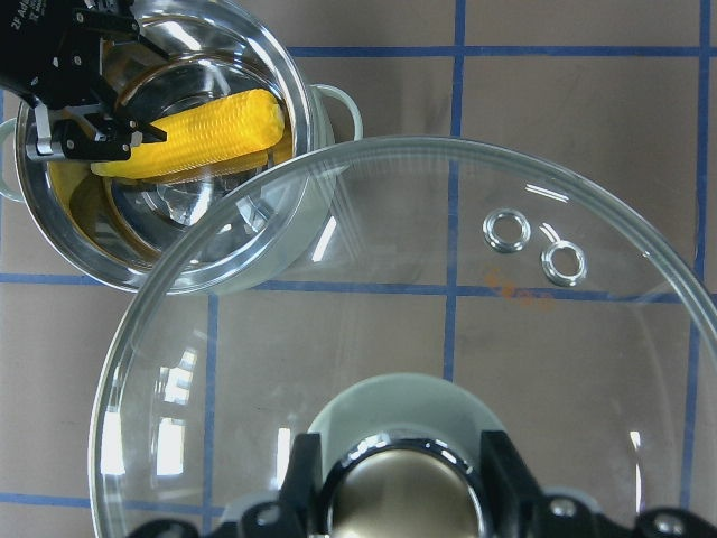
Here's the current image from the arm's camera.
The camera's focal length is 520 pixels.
Q: Estimate the camera's range to the spot at (42, 200).
A: approximately 40.9 centimetres
Q: Work out how far the spot at (65, 131) is from the camera's viewpoint.
A: approximately 32.8 centimetres
Q: what is the distance from camera to the spot at (517, 34) minus the distance to the spot at (62, 203)
A: approximately 8.9 centimetres
Q: How far from the camera would you say the spot at (633, 336) is?
A: approximately 49.1 centimetres
Q: Distance of the spot at (338, 130) from the lens?
A: approximately 52.1 centimetres
Q: How far is the spot at (146, 173) from me, looking through this camera?
A: approximately 45.9 centimetres
